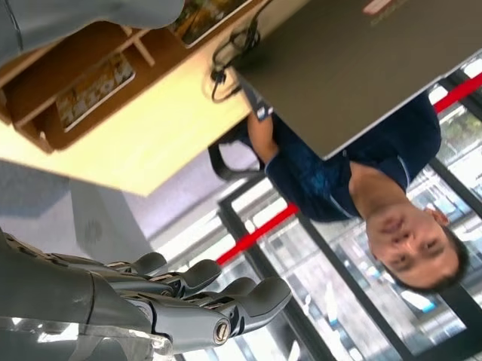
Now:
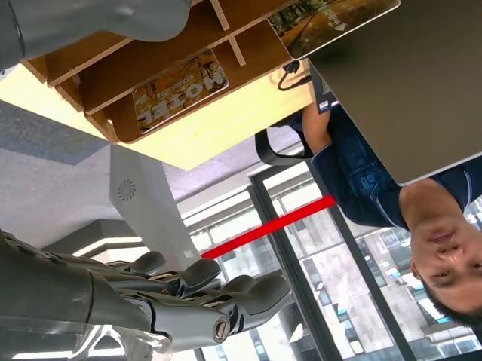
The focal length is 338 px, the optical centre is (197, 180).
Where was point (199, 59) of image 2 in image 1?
[110, 62]
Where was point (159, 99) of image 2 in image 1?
[78, 100]
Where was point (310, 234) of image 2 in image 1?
[288, 250]
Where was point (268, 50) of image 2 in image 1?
[171, 47]
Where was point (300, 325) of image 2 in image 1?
[296, 343]
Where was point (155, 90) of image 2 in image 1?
[74, 94]
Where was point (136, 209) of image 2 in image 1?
[106, 249]
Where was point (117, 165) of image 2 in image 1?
[79, 208]
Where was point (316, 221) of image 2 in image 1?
[291, 236]
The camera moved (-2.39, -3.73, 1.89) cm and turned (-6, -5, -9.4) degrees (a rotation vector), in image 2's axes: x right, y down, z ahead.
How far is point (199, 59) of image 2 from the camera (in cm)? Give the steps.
In image 1: (110, 62)
Lens distortion: small
Corrected for the turn = (110, 62) rotated by (6, 5, 9.4) degrees = (161, 12)
Parallax in y = 12 - 59 = -47 px
Pixels from centre = 12 - 180 = -168 px
Depth = (focal length * move down - pixels from centre * move ahead) / parallax = (338 * (-3.73) - (-168) * 1.89) / (-47) = (-1260.74 - (-317.52)) / (-47) = -943.22 / (-47) = 20.1 cm
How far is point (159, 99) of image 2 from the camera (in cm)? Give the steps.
In image 1: (78, 100)
Lens distortion: small
Corrected for the turn = (78, 100) rotated by (6, 5, 9.4) degrees = (124, 48)
Parallax in y = 48 - 99 = -51 px
Pixels from centre = 48 - 180 = -132 px
Depth = (focal length * move down - pixels from centre * move ahead) / parallax = (338 * (-3.73) - (-132) * 1.89) / (-51) = (-1260.74 - (-249.48)) / (-51) = -1011.26 / (-51) = 19.8 cm
